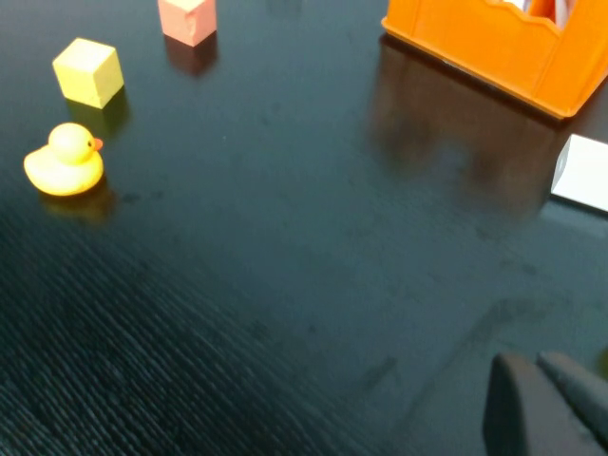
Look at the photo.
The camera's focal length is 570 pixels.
### Find the real distance, not the image one, between the spot at [602, 111] and the spot at [355, 94]. Measure in m.
0.214 m

### In terms of distance from the camera, by what margin does the spot at [523, 90] exceed the spot at [38, 306], in m?
0.135 m

### Need depth of the spot at [13, 109] from the camera. Measure in m.
0.460 m

